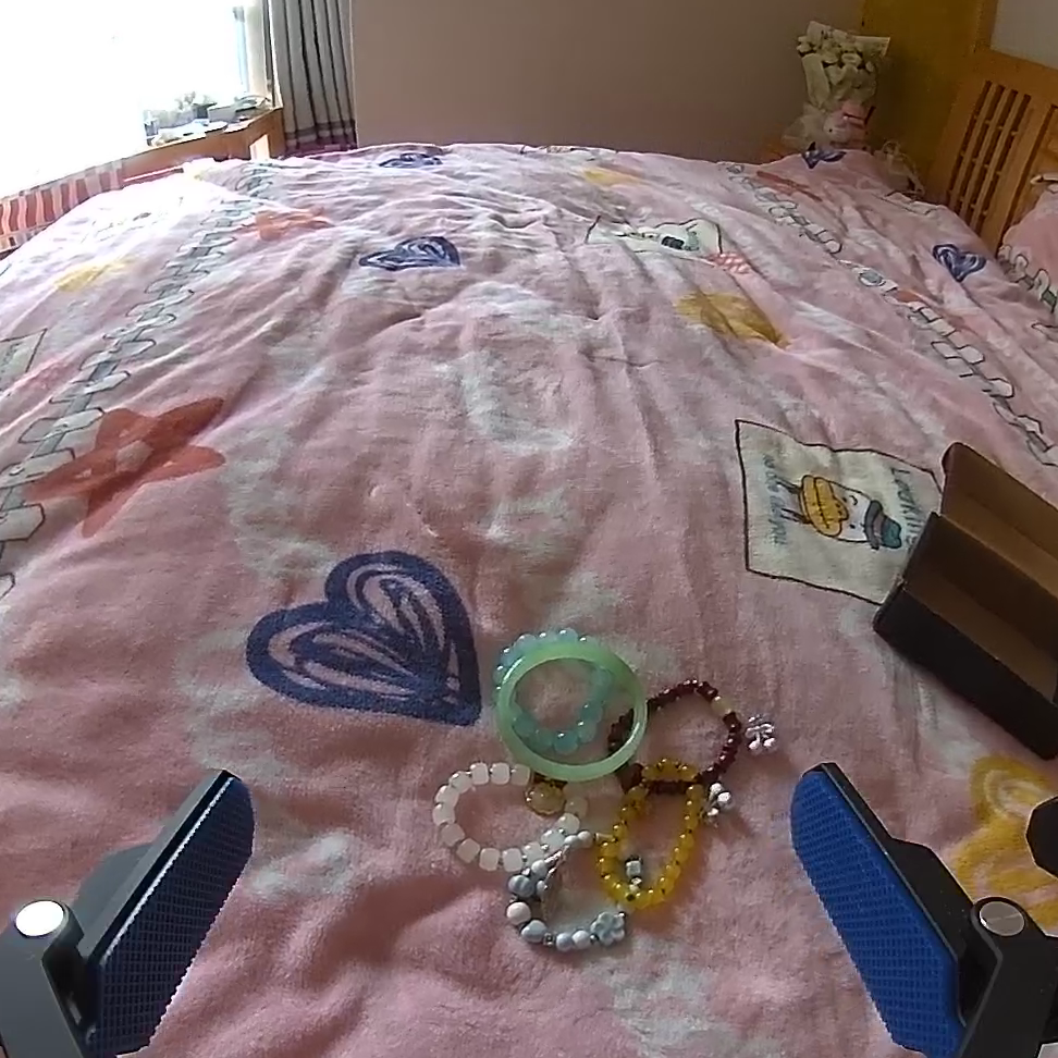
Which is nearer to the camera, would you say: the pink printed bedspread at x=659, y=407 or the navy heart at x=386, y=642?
The closer one is the navy heart.

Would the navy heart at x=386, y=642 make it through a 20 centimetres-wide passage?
Yes

